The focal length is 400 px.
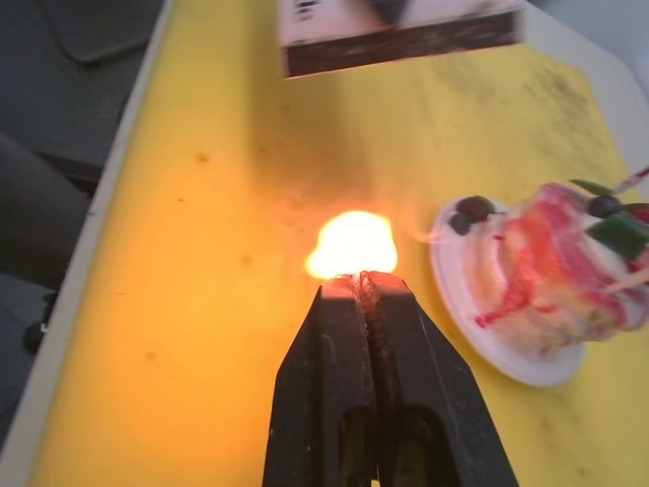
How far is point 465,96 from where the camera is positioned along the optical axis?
1.163 ft

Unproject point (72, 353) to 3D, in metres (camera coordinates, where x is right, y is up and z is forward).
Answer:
(-0.086, -0.039, 0.136)

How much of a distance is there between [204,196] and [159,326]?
0.212 ft

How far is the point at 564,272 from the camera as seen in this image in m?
0.179

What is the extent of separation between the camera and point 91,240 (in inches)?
6.26

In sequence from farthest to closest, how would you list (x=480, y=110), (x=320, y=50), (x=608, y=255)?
(x=480, y=110) → (x=608, y=255) → (x=320, y=50)

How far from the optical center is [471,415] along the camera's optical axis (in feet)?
0.195

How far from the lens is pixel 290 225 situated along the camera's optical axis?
7.87 inches

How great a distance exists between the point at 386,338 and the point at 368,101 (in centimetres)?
24.3

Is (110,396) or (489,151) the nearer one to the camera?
(110,396)

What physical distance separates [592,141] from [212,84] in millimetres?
429

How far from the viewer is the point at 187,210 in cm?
18.0

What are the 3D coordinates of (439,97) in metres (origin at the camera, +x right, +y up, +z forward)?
(0.098, 0.120, 0.332)

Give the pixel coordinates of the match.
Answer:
(355,244)

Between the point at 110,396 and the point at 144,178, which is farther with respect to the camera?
the point at 144,178

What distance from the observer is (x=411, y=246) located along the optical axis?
23.3cm

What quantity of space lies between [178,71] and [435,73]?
0.229 metres

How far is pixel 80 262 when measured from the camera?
155mm
